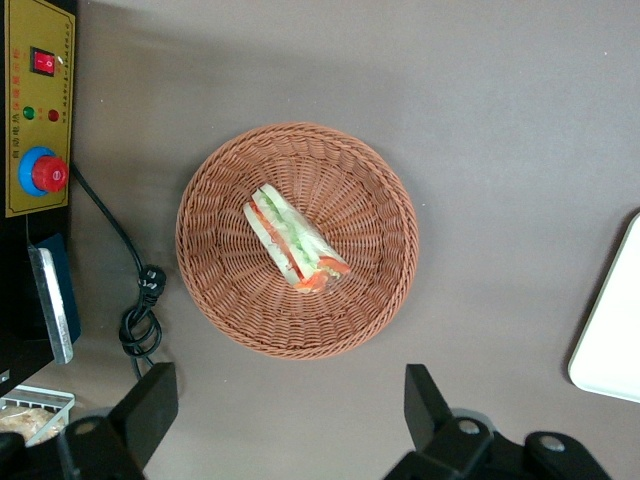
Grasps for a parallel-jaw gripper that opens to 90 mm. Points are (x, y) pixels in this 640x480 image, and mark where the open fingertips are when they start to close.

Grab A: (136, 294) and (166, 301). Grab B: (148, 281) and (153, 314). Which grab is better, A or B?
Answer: A

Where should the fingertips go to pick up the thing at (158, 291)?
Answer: [[134, 293], [167, 302]]

